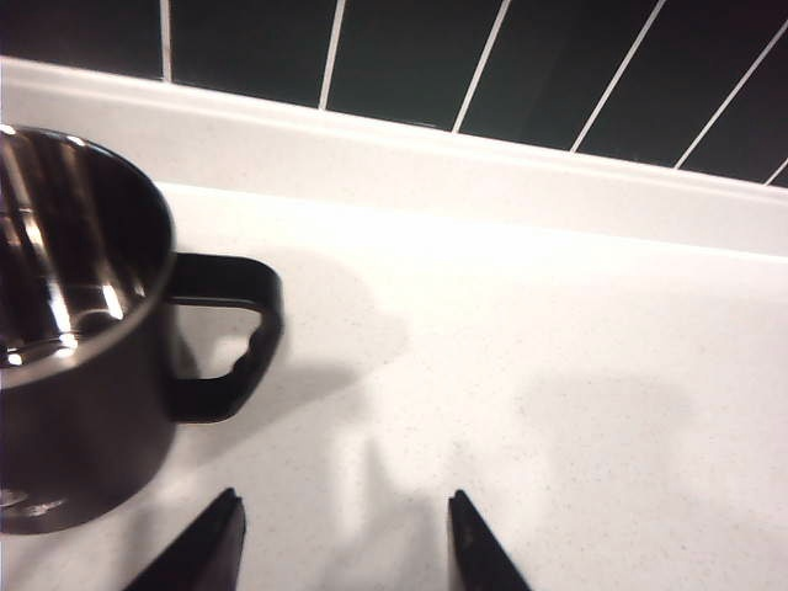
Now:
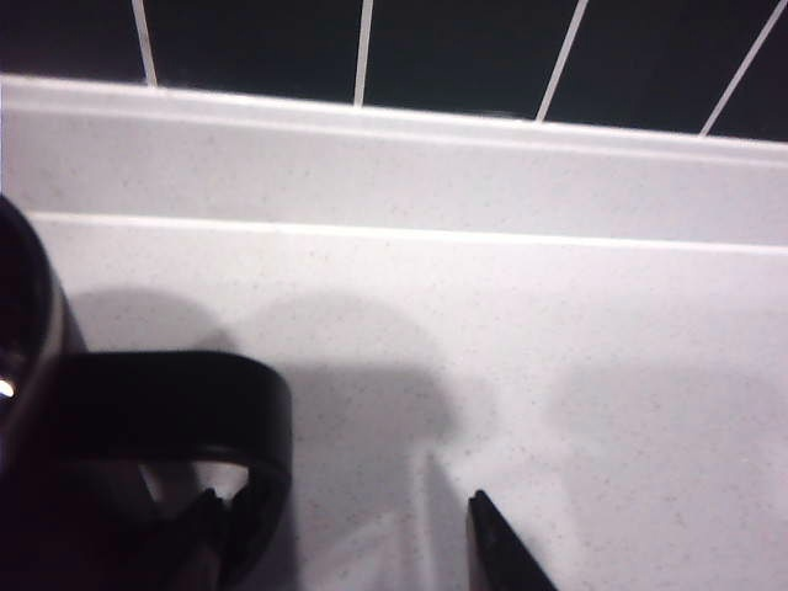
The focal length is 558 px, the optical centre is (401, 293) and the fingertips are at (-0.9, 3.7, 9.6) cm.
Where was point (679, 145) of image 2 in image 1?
[554, 159]
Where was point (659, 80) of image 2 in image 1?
[540, 111]
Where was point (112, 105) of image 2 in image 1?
[138, 95]
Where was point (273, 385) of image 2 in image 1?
[273, 281]
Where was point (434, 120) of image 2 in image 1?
[376, 125]
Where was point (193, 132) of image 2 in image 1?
[197, 120]
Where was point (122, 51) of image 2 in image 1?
[148, 55]
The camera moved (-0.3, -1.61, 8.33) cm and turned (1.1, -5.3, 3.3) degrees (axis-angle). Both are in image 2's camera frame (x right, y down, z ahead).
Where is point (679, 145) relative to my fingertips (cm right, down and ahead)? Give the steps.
Same point in image 1: (554, 159)
Lens distortion: small
Corrected for the turn = (554, 159) rotated by (-1.1, 5.3, -3.3) degrees = (602, 156)
Shift in x = 602 - 679 = -77 px
Pixels from centre = 602 - 401 = 201 px
Depth = (focal length * move right - pixels from centre * move ahead) / shift = (558 * (-0.3) - 201 * 8.33) / (-77) = (-167.4 - 1674.33) / (-77) = -1841.73 / (-77) = 23.9 cm
Right of the camera = (x - centre x) * depth / focal length = (679 - 401) * 23.9 / 558 = 11.9 cm
Down from the camera = (y - centre y) * depth / focal length = (145 - 293) * 23.9 / 558 = -6.3 cm
Offset = (right, down, depth) - fingertips = (11.9, -6.3, 23.9) - (-0.9, 3.7, 9.6) = (12.8, -10.0, 14.3) cm
Between the fingers? no
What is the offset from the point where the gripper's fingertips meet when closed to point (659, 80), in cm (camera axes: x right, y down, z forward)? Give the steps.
Same point in image 1: (540, 111)
Lens distortion: small
Corrected for the turn = (540, 111) rotated by (-1.1, 5.3, -3.3) degrees = (584, 109)
Shift in x = 584 - 659 = -75 px
Pixels from centre = 584 - 401 = 183 px
Depth = (focal length * move right - pixels from centre * move ahead) / shift = (558 * (-0.3) - 183 * 8.33) / (-75) = (-167.4 - 1524.39) / (-75) = -1691.79 / (-75) = 22.6 cm
Right of the camera = (x - centre x) * depth / focal length = (659 - 401) * 22.6 / 558 = 10.4 cm
Down from the camera = (y - centre y) * depth / focal length = (80 - 293) * 22.6 / 558 = -8.6 cm
Offset = (right, down, depth) - fingertips = (10.4, -8.6, 22.6) - (-0.9, 3.7, 9.6) = (11.3, -12.3, 13.0) cm
Between the fingers? no
